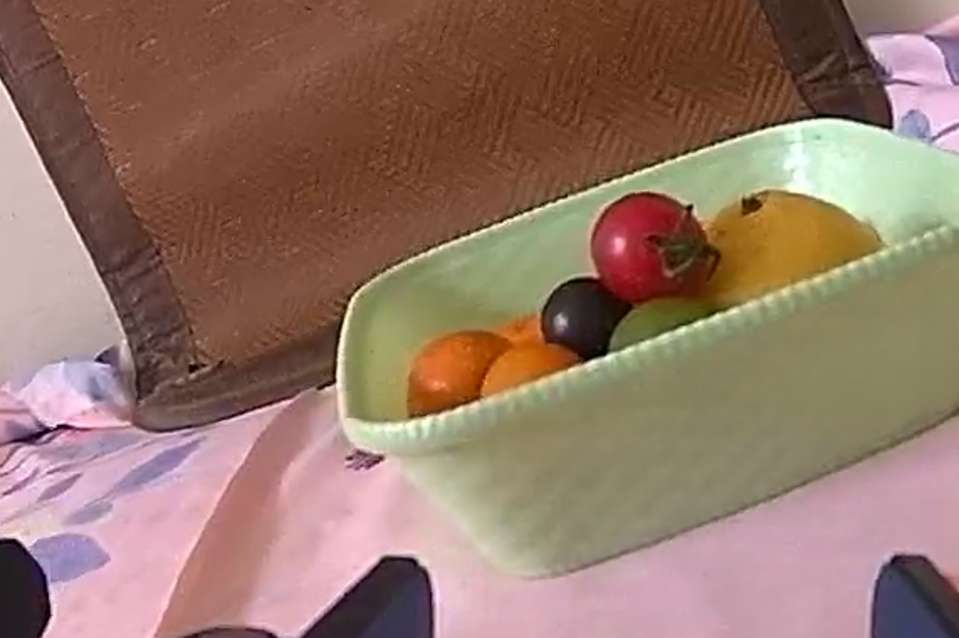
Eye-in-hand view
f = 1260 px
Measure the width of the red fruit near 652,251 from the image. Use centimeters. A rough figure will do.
3cm
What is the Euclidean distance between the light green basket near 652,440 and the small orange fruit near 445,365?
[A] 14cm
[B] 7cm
[B]
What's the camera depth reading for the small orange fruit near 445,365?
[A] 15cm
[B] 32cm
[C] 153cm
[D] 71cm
[B]
